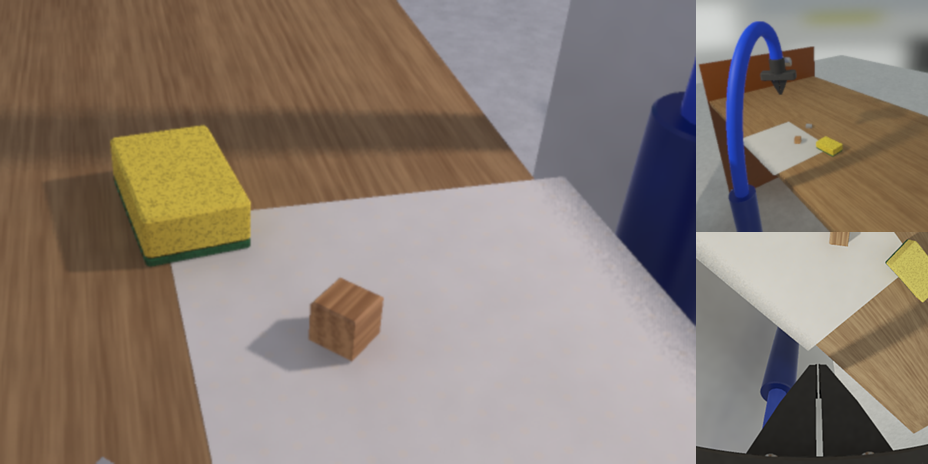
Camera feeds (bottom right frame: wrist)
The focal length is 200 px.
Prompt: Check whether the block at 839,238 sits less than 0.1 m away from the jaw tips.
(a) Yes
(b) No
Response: (b) No

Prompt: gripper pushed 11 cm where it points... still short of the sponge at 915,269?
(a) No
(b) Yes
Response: (b) Yes

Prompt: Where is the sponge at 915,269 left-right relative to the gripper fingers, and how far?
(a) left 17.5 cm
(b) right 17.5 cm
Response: (b) right 17.5 cm

